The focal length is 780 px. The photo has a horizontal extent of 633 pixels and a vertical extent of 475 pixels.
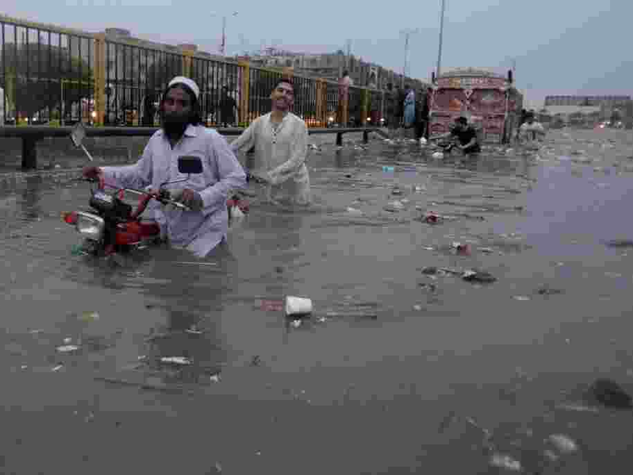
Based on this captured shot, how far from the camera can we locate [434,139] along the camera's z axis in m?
26.4

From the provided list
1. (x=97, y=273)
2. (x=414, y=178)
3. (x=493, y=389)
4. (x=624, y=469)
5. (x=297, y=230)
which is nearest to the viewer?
(x=624, y=469)

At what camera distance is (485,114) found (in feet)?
94.5

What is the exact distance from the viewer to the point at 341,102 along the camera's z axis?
2428cm

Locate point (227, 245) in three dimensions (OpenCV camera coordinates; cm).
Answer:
(-67, 6, 585)

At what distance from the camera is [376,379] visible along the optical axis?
3.14 meters

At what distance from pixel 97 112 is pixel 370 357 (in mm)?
9249

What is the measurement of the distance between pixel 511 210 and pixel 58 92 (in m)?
6.42

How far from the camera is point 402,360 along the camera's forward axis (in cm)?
338

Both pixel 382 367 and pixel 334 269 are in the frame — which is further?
pixel 334 269

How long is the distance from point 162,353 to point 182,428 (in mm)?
805

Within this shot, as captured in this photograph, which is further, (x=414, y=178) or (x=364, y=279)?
(x=414, y=178)

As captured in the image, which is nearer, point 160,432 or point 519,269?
point 160,432

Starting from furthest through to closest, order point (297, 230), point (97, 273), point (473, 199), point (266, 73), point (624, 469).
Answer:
point (266, 73) > point (473, 199) > point (297, 230) > point (97, 273) > point (624, 469)

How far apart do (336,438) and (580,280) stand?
3.02 meters

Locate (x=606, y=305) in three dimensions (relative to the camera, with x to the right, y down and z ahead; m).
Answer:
(1.65, 0.38, 4.44)

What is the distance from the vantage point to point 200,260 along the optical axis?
5.30 meters

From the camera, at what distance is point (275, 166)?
7.99 m

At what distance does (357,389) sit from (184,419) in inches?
27.4

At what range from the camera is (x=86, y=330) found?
3.66m

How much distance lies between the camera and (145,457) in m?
2.41

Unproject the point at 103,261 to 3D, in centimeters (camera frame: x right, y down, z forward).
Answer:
(-141, 16, 514)

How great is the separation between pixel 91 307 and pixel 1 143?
7358 mm
